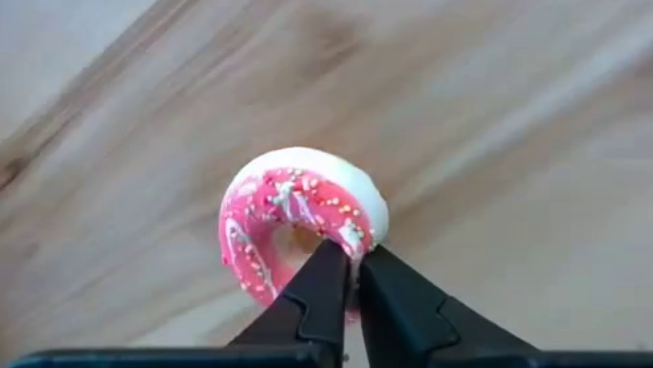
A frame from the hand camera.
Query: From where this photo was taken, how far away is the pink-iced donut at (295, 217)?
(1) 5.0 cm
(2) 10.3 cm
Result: (2) 10.3 cm
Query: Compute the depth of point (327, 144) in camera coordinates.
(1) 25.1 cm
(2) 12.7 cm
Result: (2) 12.7 cm
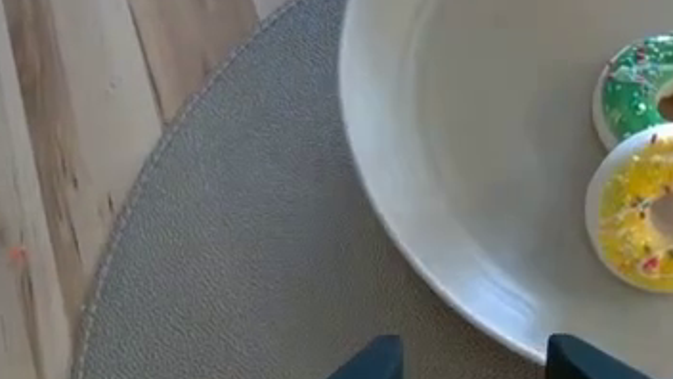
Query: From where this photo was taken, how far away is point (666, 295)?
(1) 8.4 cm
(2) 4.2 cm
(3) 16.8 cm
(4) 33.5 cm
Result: (3) 16.8 cm
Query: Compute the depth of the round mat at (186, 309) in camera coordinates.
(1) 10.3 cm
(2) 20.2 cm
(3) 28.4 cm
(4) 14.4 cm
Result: (2) 20.2 cm
